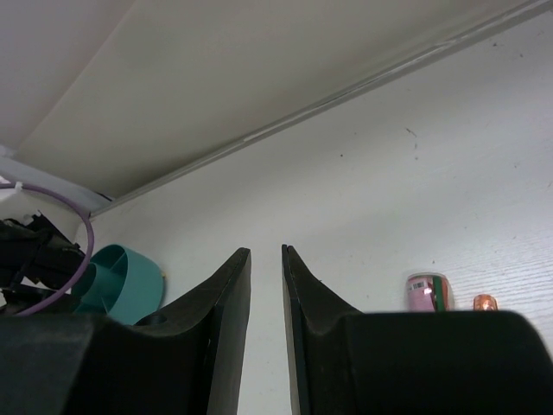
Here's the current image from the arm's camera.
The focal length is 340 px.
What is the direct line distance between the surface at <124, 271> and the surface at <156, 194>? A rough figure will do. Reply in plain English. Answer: Around 0.25 m.
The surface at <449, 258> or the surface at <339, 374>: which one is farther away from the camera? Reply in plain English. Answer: I think the surface at <449, 258>.
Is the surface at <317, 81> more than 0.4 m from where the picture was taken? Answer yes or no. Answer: yes
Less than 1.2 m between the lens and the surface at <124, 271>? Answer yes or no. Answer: yes
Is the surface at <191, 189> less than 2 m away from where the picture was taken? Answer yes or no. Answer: yes
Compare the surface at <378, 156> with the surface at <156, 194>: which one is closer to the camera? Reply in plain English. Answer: Going with the surface at <378, 156>.
